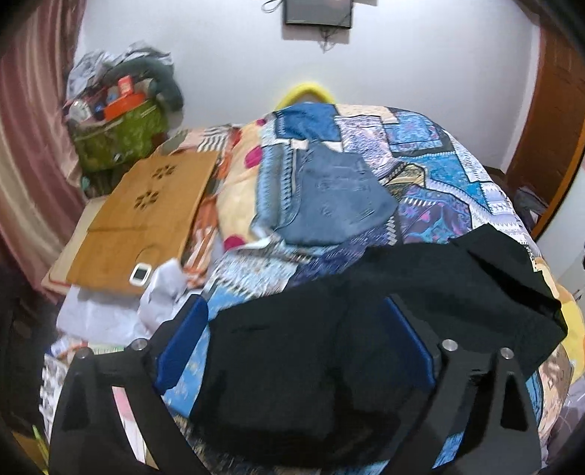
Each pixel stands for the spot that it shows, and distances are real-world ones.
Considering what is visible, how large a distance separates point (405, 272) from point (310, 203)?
26.9 cm

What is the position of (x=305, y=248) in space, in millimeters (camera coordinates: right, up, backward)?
(22, -20, -399)

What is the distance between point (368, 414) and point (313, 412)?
0.049 meters

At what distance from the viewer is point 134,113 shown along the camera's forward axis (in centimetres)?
91.4

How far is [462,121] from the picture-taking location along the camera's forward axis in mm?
1326

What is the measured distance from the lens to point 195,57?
1.025 metres

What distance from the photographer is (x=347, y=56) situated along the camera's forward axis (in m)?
1.078

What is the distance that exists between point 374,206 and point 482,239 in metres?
0.232

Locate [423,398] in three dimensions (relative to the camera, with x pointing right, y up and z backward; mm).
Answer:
(112, -139, -136)

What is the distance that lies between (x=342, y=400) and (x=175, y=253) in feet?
1.236

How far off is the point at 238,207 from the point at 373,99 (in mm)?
1400

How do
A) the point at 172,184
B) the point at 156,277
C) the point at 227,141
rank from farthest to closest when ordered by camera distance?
1. the point at 227,141
2. the point at 172,184
3. the point at 156,277

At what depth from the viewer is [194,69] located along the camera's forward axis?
108.4cm

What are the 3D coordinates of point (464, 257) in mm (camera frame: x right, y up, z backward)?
(239, -29, -253)

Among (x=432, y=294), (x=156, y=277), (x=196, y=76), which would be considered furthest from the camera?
(x=196, y=76)

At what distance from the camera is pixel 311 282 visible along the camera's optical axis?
28.6 cm

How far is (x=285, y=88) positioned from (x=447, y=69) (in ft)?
4.013

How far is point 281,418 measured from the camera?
0.161 metres

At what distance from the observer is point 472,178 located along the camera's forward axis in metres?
0.510

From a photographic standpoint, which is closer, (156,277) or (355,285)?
(355,285)

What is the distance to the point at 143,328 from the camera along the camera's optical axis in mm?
359

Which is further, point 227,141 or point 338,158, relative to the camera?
point 227,141

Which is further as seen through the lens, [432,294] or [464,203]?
[464,203]
